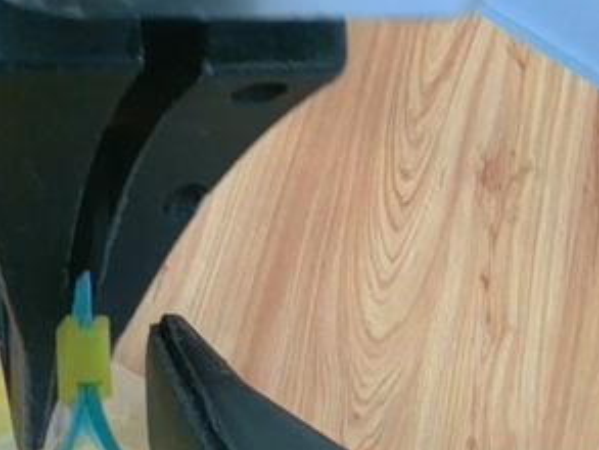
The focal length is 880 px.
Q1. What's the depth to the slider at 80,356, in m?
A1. 0.157 m

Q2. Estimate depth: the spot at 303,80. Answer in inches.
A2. 4.8 in

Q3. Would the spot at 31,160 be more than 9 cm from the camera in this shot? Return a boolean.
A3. true

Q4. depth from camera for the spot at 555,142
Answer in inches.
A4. 24.6 in

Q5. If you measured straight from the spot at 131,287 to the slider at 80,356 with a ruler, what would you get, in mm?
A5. 16 mm

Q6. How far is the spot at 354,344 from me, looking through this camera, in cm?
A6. 49.5 cm

